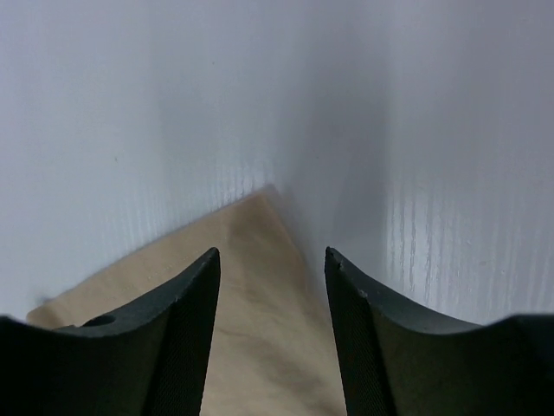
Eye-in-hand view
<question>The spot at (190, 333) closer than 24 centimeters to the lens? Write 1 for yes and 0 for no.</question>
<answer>1</answer>
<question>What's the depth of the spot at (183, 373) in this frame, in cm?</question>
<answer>~9.1 centimeters</answer>
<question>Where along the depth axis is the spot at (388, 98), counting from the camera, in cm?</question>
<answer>~14.1 centimeters</answer>
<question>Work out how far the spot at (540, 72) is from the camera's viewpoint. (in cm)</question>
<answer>~12.9 centimeters</answer>
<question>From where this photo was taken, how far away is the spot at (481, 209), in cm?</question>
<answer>~14.2 centimeters</answer>
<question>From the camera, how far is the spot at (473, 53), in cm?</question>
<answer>~13.2 centimeters</answer>
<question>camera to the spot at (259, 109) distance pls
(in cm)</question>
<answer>~15.3 centimeters</answer>
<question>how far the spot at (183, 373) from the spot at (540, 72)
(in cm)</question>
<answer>~16.4 centimeters</answer>
